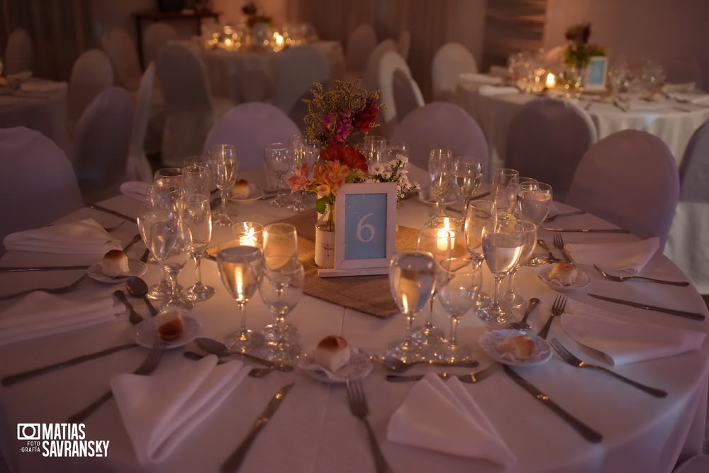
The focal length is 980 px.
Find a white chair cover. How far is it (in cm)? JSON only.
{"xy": [185, 103], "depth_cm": 468.4}
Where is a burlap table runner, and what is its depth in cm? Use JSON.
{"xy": [346, 286], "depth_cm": 183.1}
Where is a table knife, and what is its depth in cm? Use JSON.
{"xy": [651, 308], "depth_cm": 177.3}
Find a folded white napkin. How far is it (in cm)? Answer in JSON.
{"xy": [171, 403], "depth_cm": 144.9}
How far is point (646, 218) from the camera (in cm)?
241.9
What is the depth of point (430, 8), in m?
5.967
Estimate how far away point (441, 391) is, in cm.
148.7
